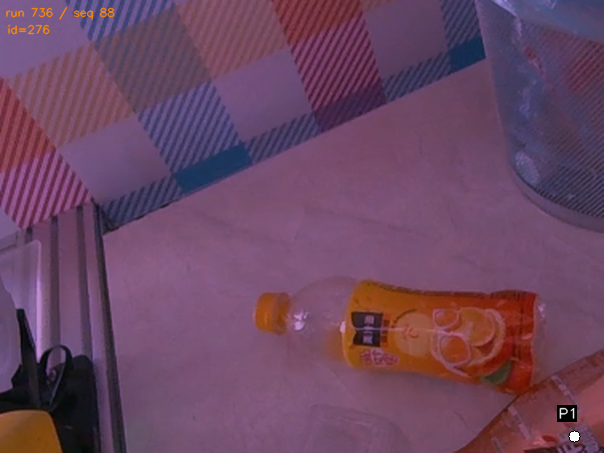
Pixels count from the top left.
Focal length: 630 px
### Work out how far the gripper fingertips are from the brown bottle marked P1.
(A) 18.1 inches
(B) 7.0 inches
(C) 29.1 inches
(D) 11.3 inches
(D) 11.3 inches

